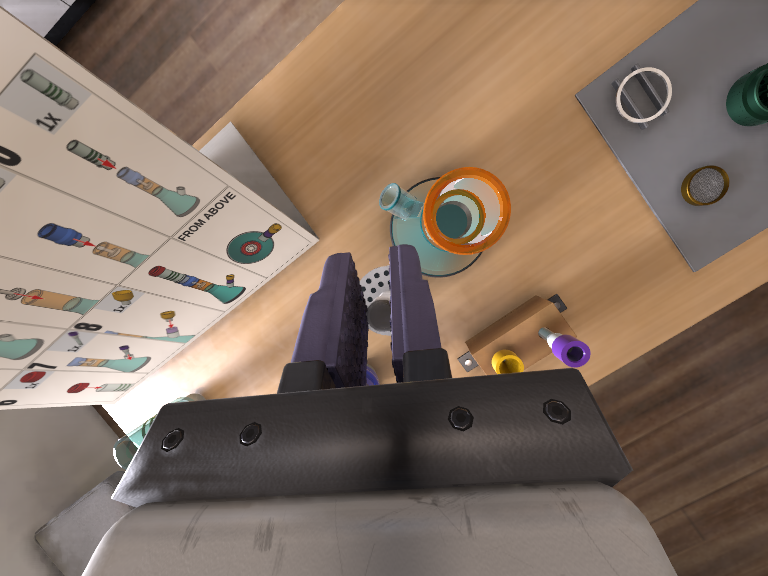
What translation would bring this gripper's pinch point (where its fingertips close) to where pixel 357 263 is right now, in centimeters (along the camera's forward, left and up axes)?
(28.2, 3.3, 3.1)

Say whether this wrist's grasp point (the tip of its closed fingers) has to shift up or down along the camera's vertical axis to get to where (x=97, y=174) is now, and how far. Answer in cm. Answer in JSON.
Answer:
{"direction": "up", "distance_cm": 8.4}

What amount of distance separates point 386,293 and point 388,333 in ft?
0.09

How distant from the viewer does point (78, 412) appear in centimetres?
140.8

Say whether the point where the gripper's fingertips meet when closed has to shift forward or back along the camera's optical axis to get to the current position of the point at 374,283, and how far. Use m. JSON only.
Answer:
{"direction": "forward", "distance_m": 0.037}

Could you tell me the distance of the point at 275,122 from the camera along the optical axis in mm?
397

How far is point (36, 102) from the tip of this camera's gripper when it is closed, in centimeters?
24.5

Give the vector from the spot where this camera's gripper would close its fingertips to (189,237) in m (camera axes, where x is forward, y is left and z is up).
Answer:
(0.179, 0.196, 0.050)

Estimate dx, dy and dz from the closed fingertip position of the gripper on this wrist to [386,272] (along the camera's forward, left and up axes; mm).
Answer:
(35, -4, 7)

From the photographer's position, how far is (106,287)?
31.0cm

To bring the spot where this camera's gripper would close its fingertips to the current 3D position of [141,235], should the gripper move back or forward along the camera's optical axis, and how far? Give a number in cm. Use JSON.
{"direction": "forward", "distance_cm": 15.3}

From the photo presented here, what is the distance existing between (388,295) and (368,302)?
0.068 feet

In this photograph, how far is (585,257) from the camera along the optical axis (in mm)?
384

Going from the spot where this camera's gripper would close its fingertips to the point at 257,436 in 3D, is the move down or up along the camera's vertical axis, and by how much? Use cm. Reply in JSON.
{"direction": "down", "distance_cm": 3.2}

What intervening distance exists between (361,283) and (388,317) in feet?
0.14

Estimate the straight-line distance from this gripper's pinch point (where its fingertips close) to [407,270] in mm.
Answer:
29

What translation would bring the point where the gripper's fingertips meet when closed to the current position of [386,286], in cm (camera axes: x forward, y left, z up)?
(3.7, -0.4, -0.1)

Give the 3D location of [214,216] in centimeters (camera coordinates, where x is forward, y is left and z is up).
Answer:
(30.6, 17.0, 7.2)

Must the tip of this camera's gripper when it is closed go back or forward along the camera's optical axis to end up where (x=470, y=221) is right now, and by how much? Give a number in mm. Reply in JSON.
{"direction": "forward", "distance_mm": 131}

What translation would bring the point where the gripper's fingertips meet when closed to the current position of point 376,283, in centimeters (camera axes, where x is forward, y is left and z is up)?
(3.7, 0.2, 0.1)
